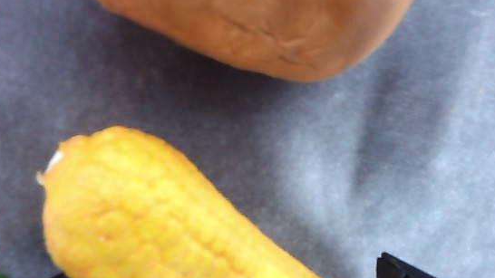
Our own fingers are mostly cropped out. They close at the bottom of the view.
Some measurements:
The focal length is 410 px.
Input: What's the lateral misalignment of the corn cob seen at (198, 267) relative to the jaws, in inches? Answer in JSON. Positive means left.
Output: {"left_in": 0.4}
